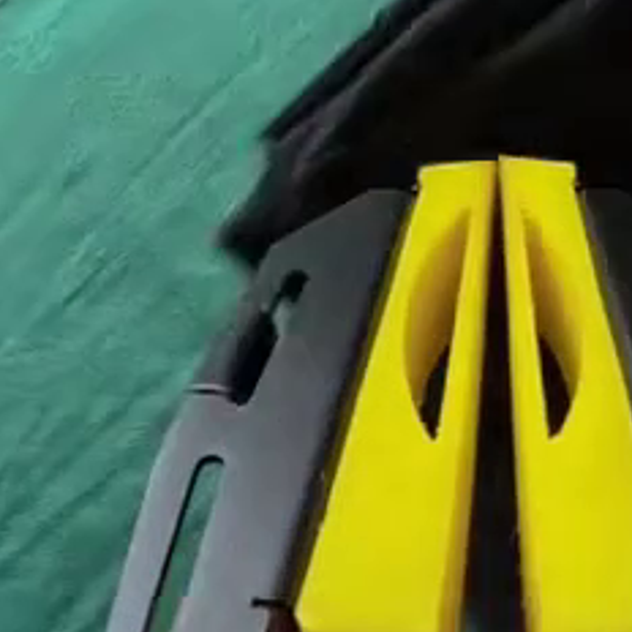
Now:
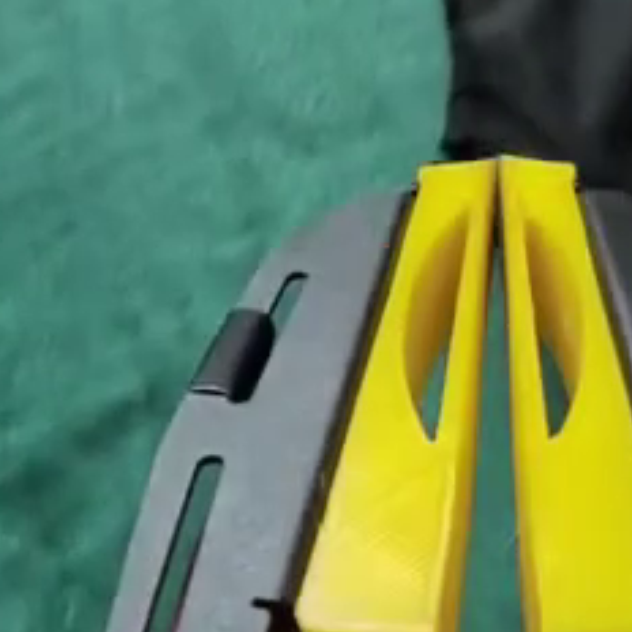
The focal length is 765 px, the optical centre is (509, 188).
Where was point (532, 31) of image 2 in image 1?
out of view
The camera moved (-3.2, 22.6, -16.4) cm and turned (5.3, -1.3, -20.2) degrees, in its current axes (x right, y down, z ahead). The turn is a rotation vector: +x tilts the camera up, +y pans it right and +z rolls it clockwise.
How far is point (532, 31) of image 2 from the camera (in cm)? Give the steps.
In image 1: out of view, so can't triangulate
Depth ≈ 34.8 cm
